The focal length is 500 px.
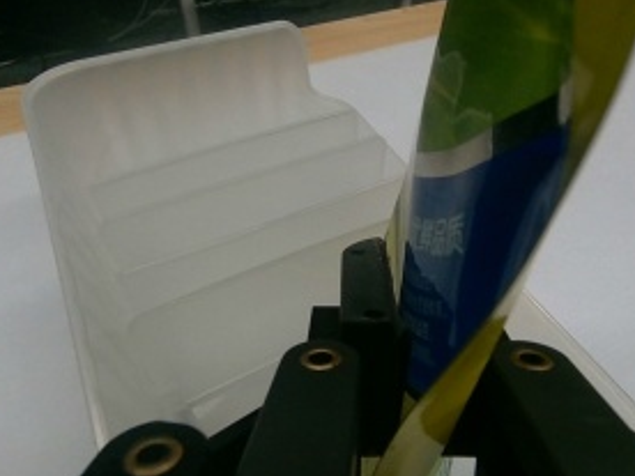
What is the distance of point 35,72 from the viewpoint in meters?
1.565

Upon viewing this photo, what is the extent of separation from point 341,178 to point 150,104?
0.311ft

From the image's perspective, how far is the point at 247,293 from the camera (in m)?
0.222

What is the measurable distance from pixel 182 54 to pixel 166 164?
52 mm

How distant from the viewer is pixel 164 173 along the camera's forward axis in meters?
0.217

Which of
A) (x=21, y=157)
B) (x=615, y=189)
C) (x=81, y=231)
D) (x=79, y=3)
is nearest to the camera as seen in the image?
(x=81, y=231)

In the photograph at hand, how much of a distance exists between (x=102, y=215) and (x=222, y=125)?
0.079m

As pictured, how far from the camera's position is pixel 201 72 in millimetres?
236

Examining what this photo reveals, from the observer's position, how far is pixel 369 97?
362 mm

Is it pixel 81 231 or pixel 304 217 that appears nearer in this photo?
pixel 81 231

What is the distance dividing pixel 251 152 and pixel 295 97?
50mm

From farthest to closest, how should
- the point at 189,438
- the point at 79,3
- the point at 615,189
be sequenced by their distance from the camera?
the point at 79,3 > the point at 615,189 > the point at 189,438

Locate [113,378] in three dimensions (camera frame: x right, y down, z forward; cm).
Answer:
(-5.3, 3.7, 13.3)

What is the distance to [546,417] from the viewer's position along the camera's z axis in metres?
0.059

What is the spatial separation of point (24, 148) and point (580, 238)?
34.0 cm

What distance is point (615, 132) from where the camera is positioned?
1.097 ft

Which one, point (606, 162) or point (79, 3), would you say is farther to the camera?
point (79, 3)

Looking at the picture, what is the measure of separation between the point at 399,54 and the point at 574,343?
27.7 cm

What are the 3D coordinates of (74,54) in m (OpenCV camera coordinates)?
(-0.749, -0.570, 1.606)

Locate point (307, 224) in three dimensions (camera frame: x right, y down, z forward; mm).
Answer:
(-5, -6, 242)

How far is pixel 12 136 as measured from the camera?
334 mm

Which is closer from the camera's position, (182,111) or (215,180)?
(215,180)

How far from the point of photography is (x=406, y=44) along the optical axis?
1.366 ft
